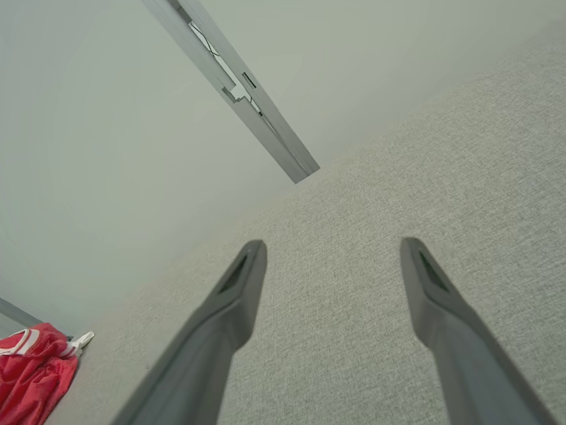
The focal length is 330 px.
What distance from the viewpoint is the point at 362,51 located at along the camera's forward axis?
64.8cm

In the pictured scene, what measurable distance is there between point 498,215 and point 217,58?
2.036 ft

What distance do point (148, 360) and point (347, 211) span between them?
0.879 ft

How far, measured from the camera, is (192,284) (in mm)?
438

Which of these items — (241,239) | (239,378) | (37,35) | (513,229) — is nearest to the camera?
(513,229)

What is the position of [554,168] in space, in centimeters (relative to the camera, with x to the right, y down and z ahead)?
(18.7, -3.1, 20.9)

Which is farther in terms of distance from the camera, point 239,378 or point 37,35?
point 37,35

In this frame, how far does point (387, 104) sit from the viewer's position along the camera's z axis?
699 millimetres

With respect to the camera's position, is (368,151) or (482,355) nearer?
(482,355)

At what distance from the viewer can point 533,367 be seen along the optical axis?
14.5cm

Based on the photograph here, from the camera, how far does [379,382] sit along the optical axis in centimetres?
18.9

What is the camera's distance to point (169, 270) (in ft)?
1.789

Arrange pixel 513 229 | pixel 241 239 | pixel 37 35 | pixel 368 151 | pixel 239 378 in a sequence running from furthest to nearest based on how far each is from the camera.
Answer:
1. pixel 37 35
2. pixel 241 239
3. pixel 368 151
4. pixel 239 378
5. pixel 513 229

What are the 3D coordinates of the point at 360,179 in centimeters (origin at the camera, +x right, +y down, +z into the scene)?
(8.6, -3.6, 36.1)

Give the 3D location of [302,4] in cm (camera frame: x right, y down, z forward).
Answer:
(3.7, -38.1, 61.6)

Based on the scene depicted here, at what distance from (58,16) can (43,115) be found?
212mm

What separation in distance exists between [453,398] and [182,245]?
0.928 m

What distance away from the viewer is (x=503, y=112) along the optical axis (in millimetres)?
287

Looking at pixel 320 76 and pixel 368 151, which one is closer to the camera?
pixel 368 151

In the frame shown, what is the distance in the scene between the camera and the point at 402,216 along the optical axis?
27.1 centimetres

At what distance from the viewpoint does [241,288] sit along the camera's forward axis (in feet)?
0.293

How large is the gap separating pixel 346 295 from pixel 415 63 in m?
0.585

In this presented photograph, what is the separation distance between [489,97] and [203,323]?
0.365 m
